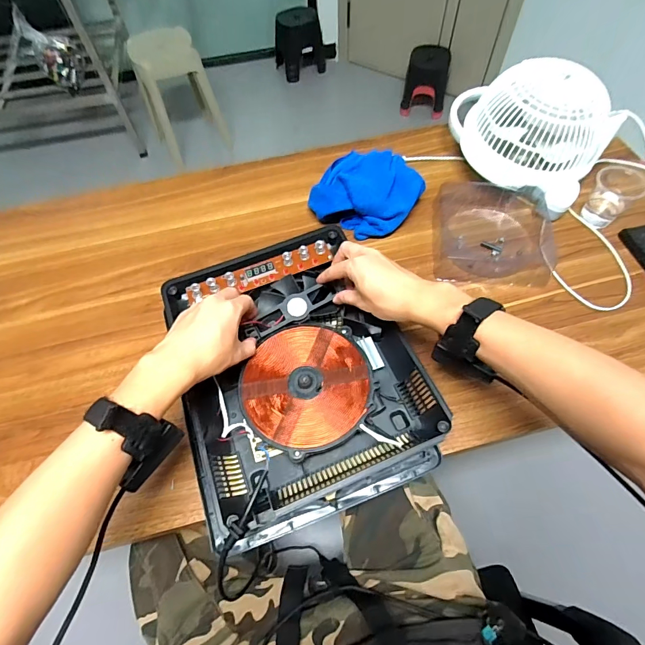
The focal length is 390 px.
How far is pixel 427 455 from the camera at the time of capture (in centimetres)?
46.3

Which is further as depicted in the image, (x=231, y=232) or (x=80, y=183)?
(x=80, y=183)

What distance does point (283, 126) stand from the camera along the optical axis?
6.887 ft

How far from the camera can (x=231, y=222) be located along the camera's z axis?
687mm

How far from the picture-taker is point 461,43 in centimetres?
203.5

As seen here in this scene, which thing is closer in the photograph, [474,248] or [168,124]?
[474,248]

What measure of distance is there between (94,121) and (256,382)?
2180mm

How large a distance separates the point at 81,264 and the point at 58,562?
0.503m

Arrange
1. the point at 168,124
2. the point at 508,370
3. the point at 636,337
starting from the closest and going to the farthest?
the point at 508,370, the point at 636,337, the point at 168,124

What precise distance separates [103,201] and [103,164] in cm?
166.6

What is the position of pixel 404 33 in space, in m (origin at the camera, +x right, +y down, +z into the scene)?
(0.459, -1.612, 2.193)

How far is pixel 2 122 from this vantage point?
184.1 cm

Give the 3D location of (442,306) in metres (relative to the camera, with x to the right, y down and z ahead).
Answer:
(0.120, -0.015, 0.392)

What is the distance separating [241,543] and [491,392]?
356 mm

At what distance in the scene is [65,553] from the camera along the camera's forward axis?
279mm

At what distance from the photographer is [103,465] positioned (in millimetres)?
309

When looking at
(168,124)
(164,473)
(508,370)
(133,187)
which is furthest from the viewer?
(168,124)

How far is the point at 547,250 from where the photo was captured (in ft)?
1.989

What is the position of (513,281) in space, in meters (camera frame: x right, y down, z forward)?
(0.289, -0.063, 0.593)

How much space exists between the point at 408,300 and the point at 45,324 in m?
0.537

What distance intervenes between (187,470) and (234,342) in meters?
0.180

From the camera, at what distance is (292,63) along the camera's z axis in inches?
89.31

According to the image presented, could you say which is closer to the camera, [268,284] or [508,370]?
[508,370]
